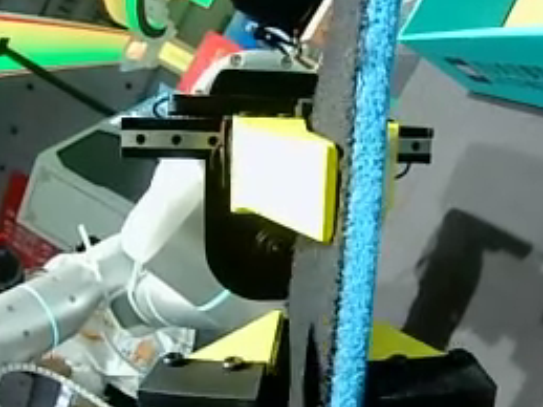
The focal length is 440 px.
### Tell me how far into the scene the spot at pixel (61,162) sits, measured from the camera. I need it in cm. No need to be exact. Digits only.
530

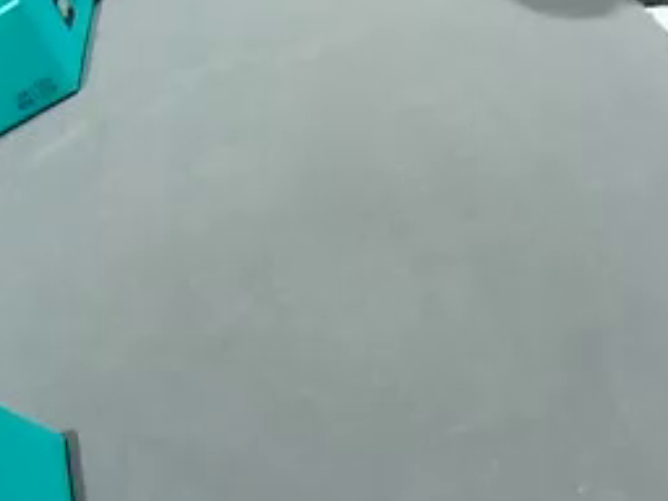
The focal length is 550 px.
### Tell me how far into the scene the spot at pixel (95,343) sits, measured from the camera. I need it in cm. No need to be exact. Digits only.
38

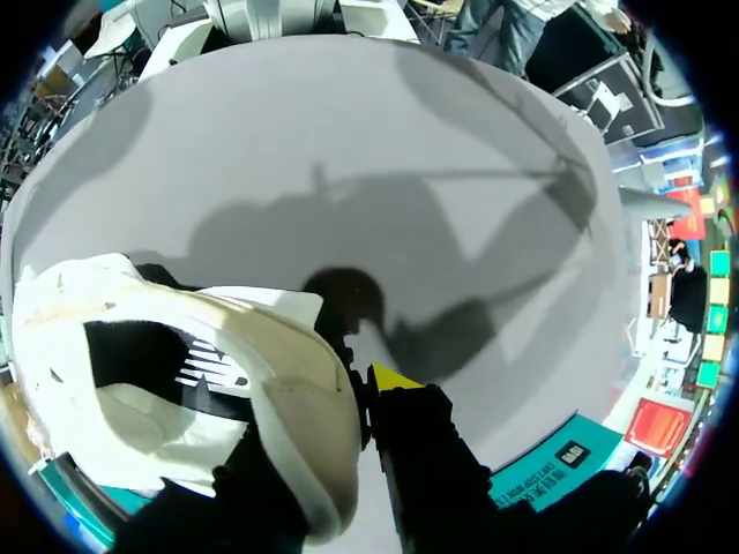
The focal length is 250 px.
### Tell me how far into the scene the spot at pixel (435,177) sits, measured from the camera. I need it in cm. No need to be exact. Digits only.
21

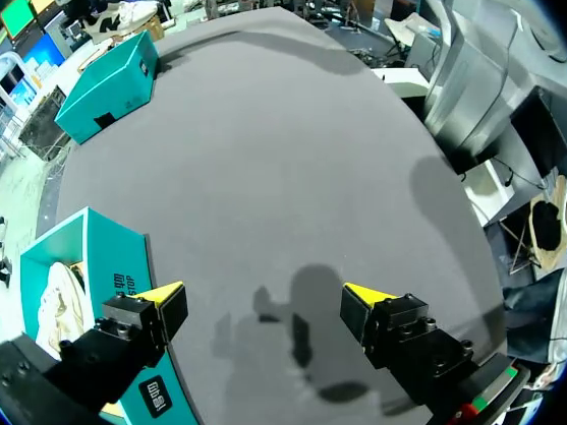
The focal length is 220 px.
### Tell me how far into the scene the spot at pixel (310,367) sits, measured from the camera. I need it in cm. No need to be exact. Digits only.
25

